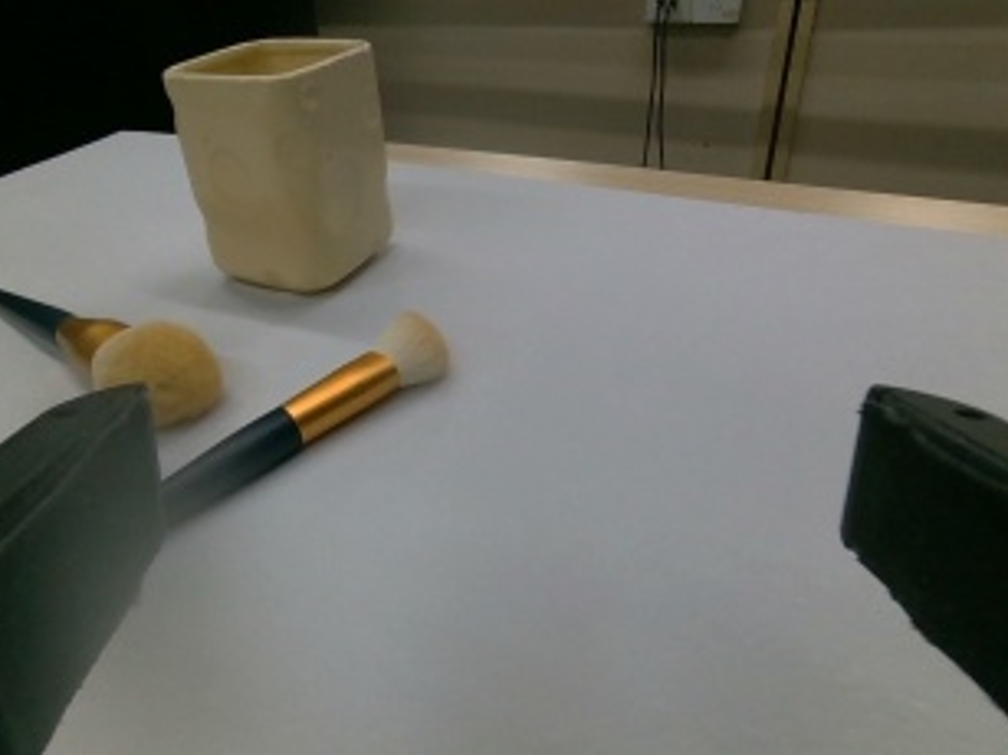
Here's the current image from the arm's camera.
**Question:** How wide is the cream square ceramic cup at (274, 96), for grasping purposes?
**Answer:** 0.097 m or so.

